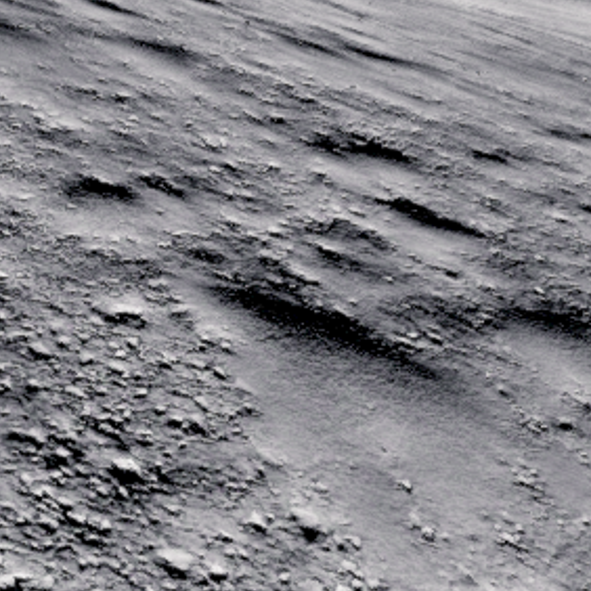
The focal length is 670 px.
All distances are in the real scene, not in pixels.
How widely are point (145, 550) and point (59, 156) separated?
2.57 m

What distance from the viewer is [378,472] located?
2.56m

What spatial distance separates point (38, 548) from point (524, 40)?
49.6 feet

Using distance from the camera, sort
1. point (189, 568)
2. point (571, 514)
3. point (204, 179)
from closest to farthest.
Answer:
point (189, 568) → point (571, 514) → point (204, 179)

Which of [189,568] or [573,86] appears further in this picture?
[573,86]

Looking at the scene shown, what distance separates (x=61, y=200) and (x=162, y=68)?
273 centimetres

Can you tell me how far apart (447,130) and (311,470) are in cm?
516

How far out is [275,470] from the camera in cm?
235

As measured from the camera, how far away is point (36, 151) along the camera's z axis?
3.65 metres

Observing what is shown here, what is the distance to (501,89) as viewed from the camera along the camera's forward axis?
958 centimetres

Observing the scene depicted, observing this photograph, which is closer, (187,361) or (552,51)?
(187,361)

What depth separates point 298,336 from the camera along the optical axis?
122 inches

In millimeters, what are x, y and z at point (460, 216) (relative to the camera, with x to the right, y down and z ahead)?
(1080, -525, 5113)

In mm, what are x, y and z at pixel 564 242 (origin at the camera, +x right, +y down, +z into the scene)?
(1850, -352, 5399)

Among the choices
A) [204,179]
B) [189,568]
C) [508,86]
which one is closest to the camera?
[189,568]

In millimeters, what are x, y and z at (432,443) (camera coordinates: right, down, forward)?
(519, 605, 2832)

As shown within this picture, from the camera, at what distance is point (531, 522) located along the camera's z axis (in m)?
2.66

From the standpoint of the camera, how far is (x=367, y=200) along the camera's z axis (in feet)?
15.7

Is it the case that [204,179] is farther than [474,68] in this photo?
No

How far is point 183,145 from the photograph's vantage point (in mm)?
4463

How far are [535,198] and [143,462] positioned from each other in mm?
4745

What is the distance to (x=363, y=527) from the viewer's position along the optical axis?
2304mm

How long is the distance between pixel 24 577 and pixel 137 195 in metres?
2.40
